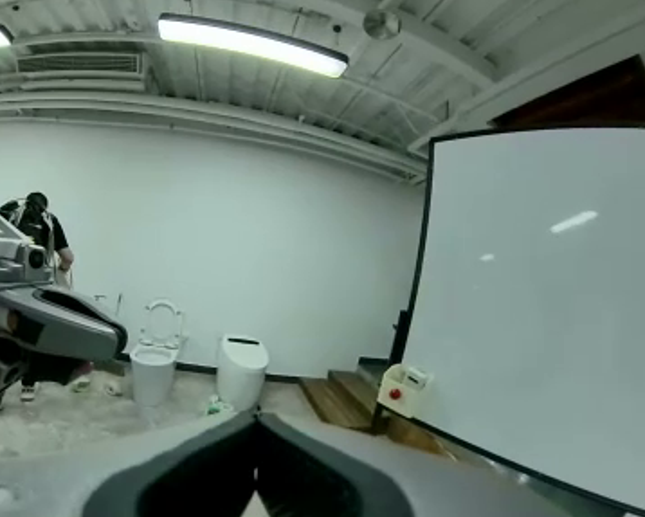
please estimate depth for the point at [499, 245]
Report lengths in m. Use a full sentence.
The range from the camera to the point at [499, 245] is 0.720m.
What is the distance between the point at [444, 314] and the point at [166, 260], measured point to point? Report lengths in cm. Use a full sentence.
The point at [444, 314] and the point at [166, 260] sit about 240.5cm from each other.
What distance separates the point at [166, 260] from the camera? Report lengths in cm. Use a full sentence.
Along the camera's viewing axis, the point at [166, 260] is 233.0cm out.
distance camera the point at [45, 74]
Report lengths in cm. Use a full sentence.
From where the picture was taken, the point at [45, 74] is about 140.1cm away.
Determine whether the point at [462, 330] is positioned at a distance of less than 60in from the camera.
yes
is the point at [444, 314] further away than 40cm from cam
yes
